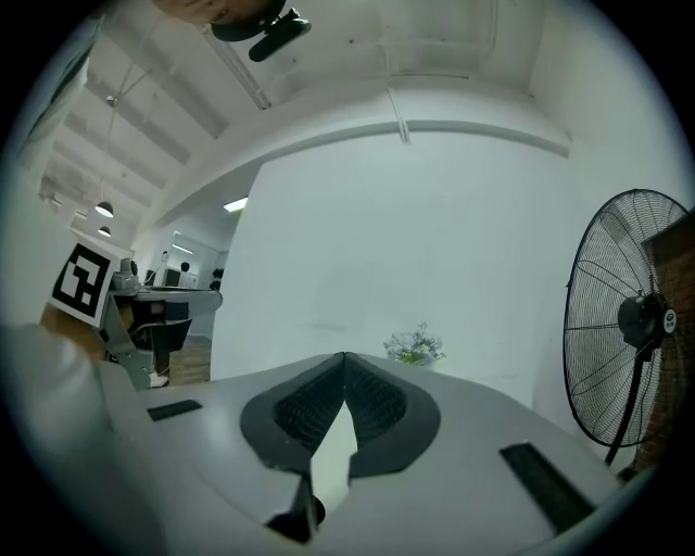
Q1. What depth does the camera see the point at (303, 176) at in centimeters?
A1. 85.4

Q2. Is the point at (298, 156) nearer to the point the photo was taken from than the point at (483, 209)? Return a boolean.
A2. False

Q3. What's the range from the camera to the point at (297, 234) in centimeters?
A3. 74.3

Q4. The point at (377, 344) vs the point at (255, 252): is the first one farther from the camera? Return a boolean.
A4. False

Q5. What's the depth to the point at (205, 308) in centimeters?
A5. 15.9

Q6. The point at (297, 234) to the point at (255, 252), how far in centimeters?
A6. 26.1

